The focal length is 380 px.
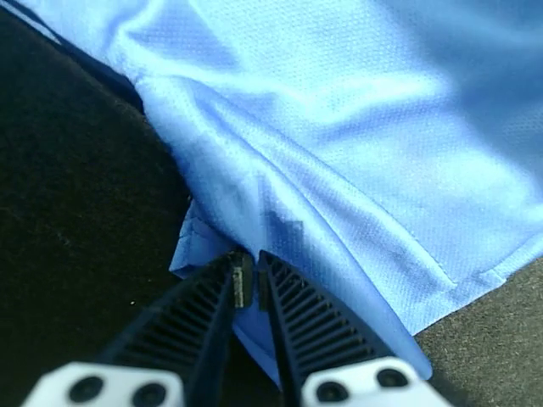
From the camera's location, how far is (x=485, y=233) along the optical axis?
165mm

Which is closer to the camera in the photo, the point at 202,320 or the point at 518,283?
the point at 202,320

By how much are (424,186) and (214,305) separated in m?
0.103

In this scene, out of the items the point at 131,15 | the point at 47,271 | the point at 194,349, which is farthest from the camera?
the point at 47,271

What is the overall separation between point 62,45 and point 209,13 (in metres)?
0.055

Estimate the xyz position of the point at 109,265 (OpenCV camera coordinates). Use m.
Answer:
(-0.068, 0.029, 0.167)

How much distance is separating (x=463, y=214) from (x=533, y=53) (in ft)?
0.215

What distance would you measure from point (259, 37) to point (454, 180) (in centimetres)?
9.7

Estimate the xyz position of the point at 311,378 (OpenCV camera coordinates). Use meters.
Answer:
(0.009, 0.035, 0.075)

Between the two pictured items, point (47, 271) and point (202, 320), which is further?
point (47, 271)

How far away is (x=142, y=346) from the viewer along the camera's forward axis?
85 millimetres

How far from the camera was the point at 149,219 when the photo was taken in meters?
0.161

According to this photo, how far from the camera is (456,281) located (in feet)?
0.563

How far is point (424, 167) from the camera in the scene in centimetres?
15.9

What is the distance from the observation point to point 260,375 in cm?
18.8

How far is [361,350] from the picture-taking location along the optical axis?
0.086 meters

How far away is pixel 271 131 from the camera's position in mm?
142

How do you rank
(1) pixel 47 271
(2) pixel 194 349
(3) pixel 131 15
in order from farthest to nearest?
1. (1) pixel 47 271
2. (3) pixel 131 15
3. (2) pixel 194 349

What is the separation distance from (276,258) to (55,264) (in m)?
0.102

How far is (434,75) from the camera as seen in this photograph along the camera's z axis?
5.83 inches

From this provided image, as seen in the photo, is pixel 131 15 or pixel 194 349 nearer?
pixel 194 349

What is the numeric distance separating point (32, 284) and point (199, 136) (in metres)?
0.107

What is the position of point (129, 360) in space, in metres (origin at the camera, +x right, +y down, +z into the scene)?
(-0.029, 0.034, 0.081)
